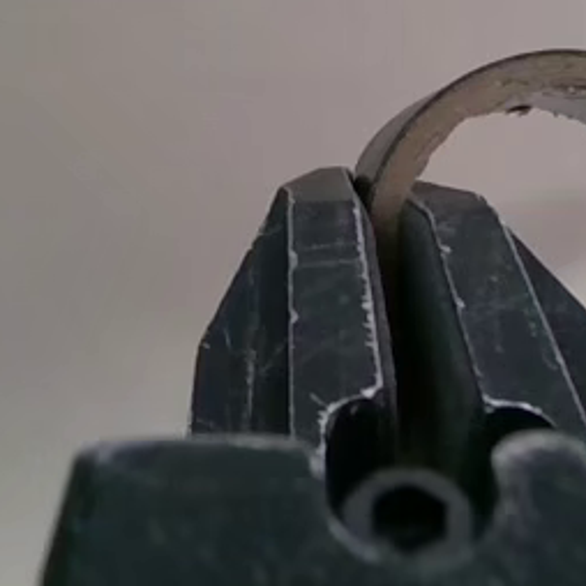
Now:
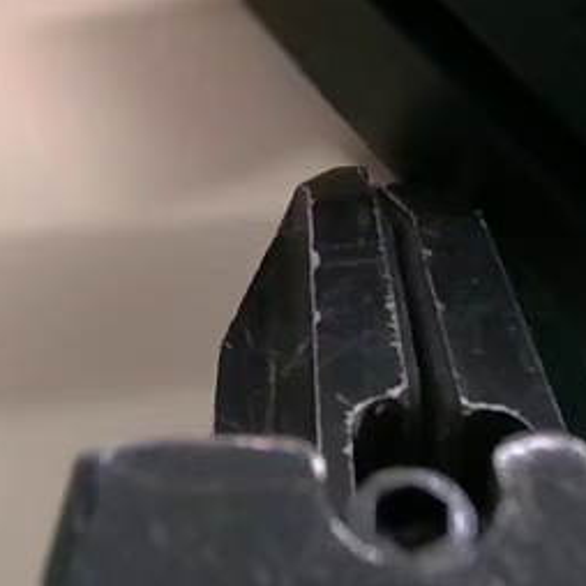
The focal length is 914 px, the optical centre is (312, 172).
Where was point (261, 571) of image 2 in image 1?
on the gripper
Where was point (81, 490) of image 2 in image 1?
on the gripper
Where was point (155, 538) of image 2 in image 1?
on the gripper
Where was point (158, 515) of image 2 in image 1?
on the gripper
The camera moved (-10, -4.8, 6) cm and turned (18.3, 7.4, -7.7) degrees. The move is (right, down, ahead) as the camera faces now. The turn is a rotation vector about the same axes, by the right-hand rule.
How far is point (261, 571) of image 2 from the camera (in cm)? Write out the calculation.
Match in image 1: it moves with the camera, so can't triangulate
Depth by eye ~ 4.8 cm
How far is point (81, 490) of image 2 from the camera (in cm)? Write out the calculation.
Match in image 1: it moves with the camera, so can't triangulate
Depth by eye ~ 5.2 cm
